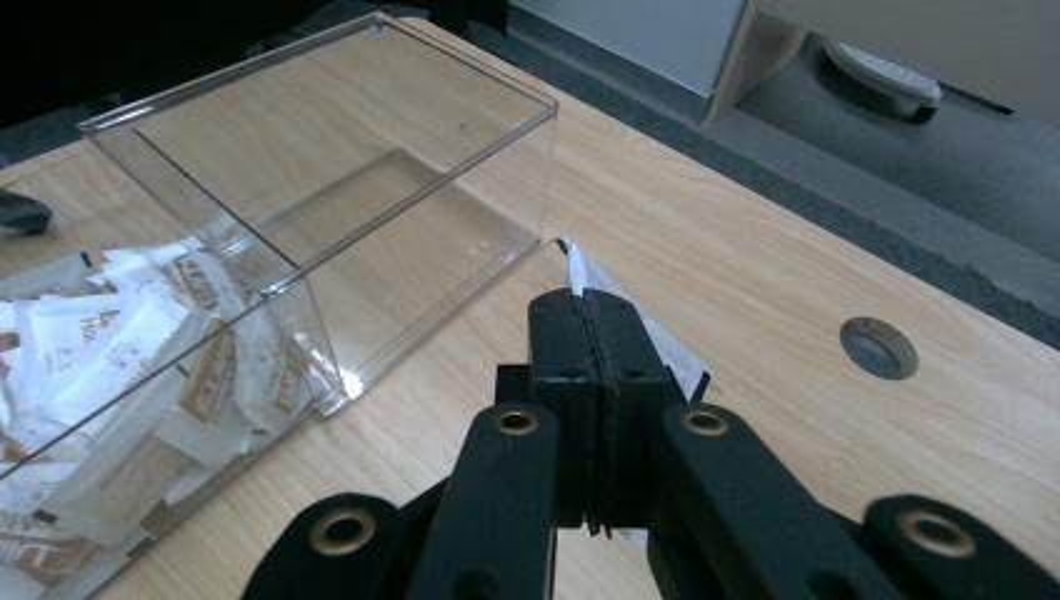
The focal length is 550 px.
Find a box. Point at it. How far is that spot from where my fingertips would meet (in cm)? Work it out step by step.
Where the fingertips would meet: pixel (572, 331), depth ≈ 11.2 cm
Box: pixel (336, 168), depth ≈ 40.9 cm
Forward = object depth − fingertip depth = 40.9 − 11.2 = 29.7 cm
Right of the fingertips ≈ -15.4 cm
Down from the fingertips ≈ -10.5 cm
Distance = √(forward² + right² + down²) = √(29.7² + (-15.4)² + (-10.5)²) = 35.1 cm
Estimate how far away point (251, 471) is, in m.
0.28
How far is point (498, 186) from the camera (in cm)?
30.0
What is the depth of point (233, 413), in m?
0.25
